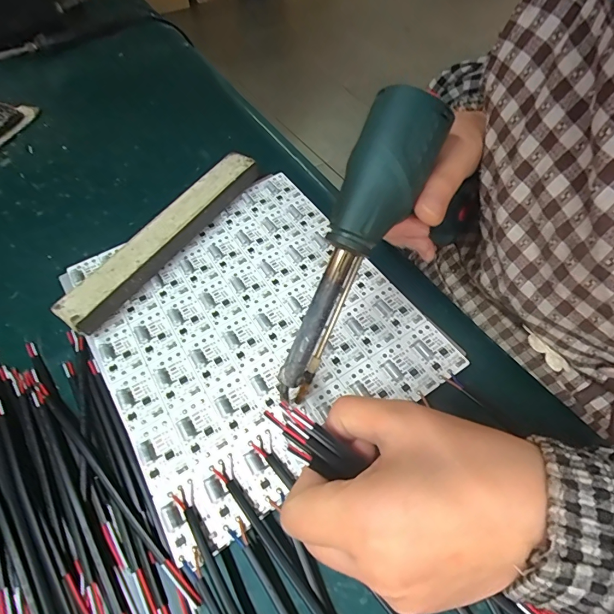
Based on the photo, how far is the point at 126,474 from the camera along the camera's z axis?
0.231 meters

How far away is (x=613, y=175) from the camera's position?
0.165 m

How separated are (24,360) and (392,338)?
0.264 m

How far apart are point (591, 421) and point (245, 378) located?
0.769 ft

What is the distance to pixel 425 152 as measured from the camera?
0.197 metres

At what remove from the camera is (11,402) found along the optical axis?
25.4 cm

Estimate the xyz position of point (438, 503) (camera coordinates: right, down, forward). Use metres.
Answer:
(0.050, 0.075, 0.146)

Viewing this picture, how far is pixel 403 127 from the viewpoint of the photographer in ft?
0.642

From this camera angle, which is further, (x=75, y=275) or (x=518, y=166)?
(x=75, y=275)

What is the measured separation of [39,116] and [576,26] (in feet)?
1.763

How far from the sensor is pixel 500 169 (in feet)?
0.721

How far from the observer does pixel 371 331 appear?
269 millimetres

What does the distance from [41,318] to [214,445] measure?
18.4 cm

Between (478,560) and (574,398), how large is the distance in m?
0.166

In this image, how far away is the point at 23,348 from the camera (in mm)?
286

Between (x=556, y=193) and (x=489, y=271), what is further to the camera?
(x=489, y=271)

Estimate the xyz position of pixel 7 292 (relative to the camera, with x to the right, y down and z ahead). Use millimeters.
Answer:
(-247, -12, 318)

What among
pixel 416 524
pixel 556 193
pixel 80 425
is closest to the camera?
pixel 416 524

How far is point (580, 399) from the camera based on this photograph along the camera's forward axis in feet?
0.868

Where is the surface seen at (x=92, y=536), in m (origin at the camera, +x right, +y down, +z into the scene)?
(-0.117, 0.125, 0.210)

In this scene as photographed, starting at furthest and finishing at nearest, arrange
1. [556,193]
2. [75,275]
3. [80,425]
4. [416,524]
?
[75,275] > [80,425] > [556,193] > [416,524]

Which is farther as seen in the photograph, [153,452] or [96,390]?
[96,390]

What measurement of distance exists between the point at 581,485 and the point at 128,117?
549 millimetres
